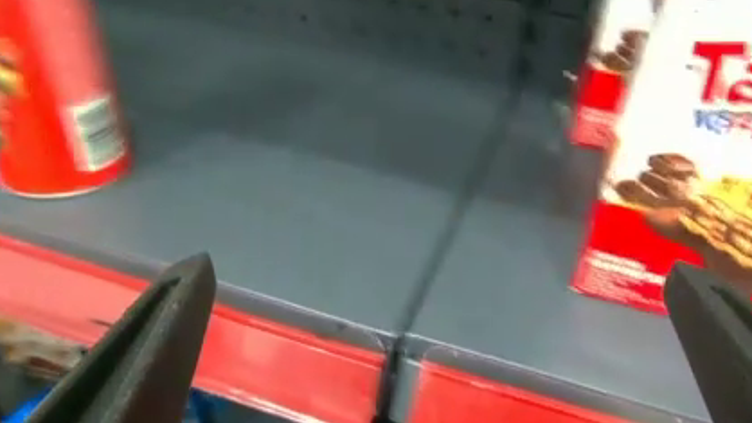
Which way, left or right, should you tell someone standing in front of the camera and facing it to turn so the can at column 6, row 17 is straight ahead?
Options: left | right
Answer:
right
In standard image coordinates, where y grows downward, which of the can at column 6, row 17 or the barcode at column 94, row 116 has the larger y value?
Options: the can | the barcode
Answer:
the barcode
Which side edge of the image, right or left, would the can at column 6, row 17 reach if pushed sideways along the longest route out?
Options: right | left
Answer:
right
